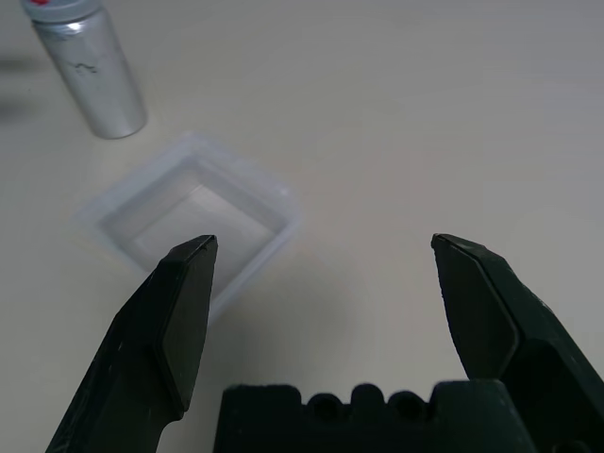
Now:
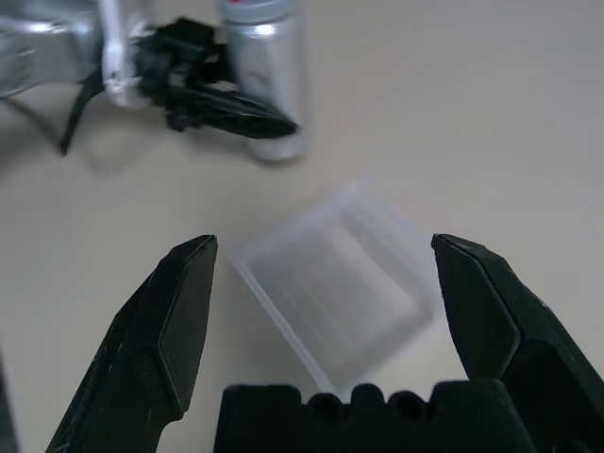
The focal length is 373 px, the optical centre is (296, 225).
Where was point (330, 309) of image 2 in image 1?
hidden
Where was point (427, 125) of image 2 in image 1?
[261, 94]
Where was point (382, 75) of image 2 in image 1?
[218, 60]
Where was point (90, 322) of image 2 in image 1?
out of view
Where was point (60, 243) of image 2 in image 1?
out of view
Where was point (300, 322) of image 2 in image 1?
hidden
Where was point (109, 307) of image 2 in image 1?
out of view
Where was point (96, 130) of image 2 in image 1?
out of view
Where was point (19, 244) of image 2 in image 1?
out of view
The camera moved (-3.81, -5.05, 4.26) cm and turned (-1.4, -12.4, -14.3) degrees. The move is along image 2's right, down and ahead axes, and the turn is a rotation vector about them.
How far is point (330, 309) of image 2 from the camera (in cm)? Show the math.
Same point in image 1: hidden, so can't triangulate
Estimated depth ≈ 24.0 cm
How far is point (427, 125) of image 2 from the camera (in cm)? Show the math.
Same point in image 1: (261, 94)
Lens distortion: small
With the camera's turn undone = (261, 94) rotated by (1.4, 12.4, 14.3) degrees = (377, 87)
Shift in x = 377 - 427 = -50 px
Pixels from centre = 377 - 296 = 81 px
Depth = (focal length · move right - pixels from centre · move ahead) / shift = (373 · (-3.81) - 81 · 4.26) / (-50) = (-1421.13 - 345.06) / (-50) = -1766.19 / (-50) = 35.3 cm
